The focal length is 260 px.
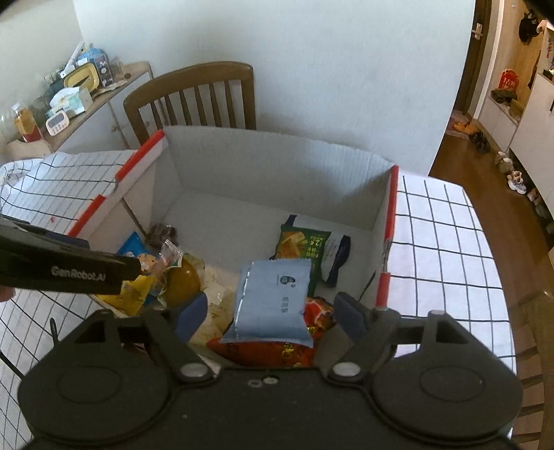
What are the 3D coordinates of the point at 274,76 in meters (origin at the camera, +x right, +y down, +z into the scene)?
(0.009, -0.618, 0.864)

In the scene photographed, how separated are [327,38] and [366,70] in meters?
0.190

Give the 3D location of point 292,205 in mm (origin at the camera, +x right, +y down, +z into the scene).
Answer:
(25, -38, 317)

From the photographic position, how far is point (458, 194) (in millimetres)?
337

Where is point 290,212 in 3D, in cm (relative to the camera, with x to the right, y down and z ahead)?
(2.3, -3.0, 32.7)

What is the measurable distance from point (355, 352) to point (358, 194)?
0.751ft

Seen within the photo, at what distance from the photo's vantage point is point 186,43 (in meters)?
0.766

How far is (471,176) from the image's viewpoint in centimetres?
150.3

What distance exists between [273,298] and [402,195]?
0.269 meters

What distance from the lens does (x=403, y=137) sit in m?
0.972

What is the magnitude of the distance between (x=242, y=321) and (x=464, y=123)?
2.816 meters

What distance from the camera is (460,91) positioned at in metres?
1.845

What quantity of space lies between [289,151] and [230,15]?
829mm

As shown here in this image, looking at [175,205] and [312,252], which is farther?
[175,205]

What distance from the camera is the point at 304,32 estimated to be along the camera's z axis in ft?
2.280

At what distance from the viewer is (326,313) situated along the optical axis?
198 mm

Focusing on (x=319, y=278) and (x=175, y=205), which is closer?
(x=319, y=278)

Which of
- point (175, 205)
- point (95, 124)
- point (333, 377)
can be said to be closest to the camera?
point (333, 377)

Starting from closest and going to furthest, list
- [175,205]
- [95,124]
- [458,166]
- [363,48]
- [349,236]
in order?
[349,236] → [175,205] → [95,124] → [363,48] → [458,166]

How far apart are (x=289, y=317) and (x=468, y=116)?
301.2 centimetres

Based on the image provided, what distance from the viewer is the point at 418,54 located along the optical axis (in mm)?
654

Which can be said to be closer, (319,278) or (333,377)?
(333,377)

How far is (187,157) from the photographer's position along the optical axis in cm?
31.2
